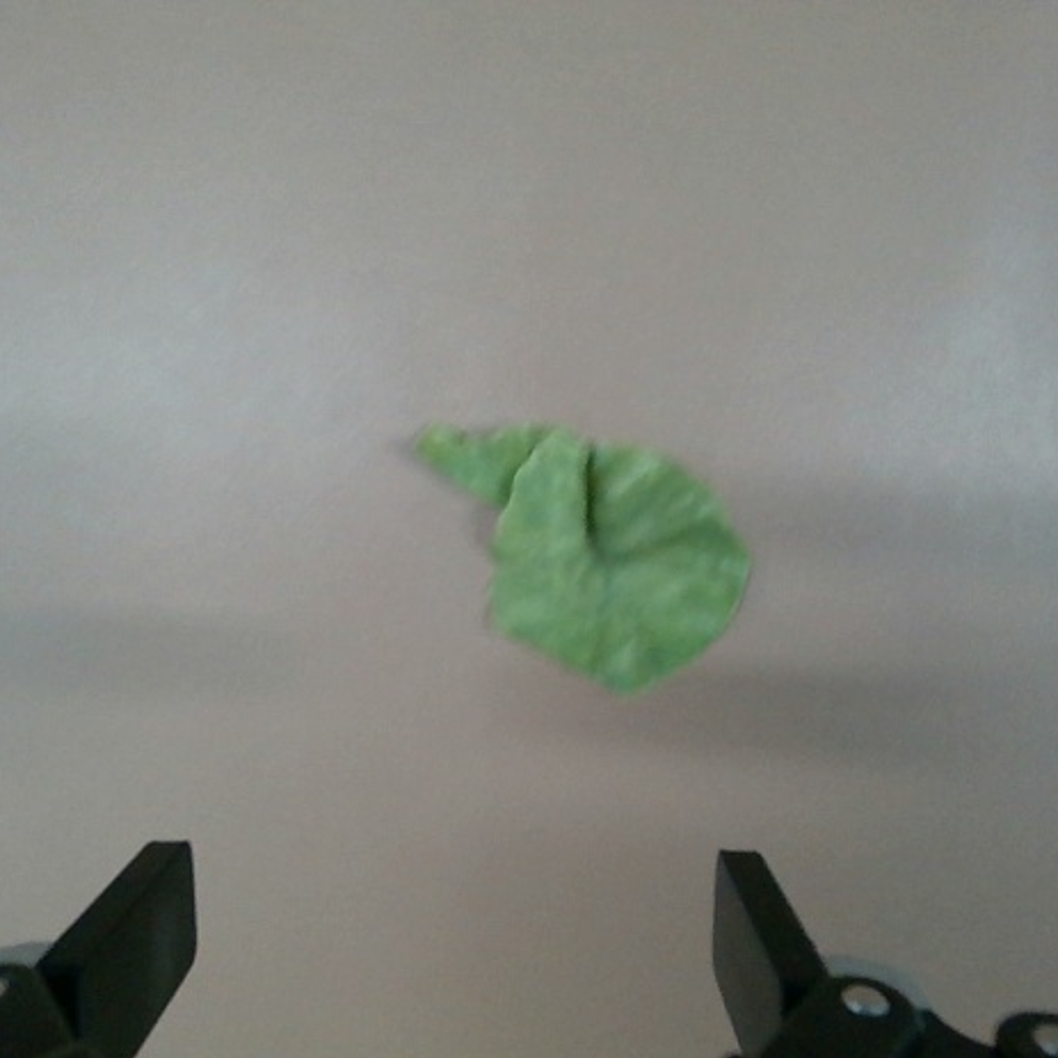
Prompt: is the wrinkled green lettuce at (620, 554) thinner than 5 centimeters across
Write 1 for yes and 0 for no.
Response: 0

